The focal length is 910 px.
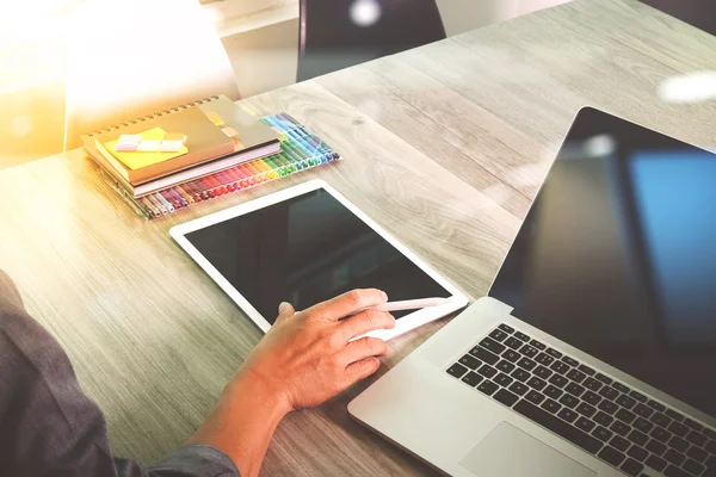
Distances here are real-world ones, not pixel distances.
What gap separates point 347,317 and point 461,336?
145 millimetres

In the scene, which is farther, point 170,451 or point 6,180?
point 6,180

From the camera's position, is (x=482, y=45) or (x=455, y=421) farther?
(x=482, y=45)

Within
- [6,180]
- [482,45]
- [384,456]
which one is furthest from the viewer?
[482,45]

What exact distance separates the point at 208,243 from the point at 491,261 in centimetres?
41

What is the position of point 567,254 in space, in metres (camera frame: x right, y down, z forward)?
(0.26, 0.02, 1.13)

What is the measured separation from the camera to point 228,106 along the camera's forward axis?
61.8 inches

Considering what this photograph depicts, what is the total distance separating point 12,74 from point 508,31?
1.32 meters

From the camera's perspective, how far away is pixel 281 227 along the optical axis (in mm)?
1347

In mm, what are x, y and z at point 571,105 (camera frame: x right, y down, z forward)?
(391, -244, 1663)

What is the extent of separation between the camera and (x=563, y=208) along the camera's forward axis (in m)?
1.15

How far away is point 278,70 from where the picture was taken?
2.94 meters

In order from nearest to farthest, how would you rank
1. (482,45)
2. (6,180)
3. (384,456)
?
(384,456) < (6,180) < (482,45)

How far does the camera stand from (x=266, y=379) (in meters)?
1.05

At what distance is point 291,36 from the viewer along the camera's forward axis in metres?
2.88

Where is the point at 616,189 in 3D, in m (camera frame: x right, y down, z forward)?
(0.31, -0.06, 1.10)

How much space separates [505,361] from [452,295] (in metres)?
0.16

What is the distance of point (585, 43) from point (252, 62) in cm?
126

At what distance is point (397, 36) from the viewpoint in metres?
2.28

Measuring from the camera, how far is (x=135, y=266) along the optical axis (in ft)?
4.20

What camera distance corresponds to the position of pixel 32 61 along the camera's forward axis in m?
2.41

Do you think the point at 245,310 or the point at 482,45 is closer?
the point at 245,310

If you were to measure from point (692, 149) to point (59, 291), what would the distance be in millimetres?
829
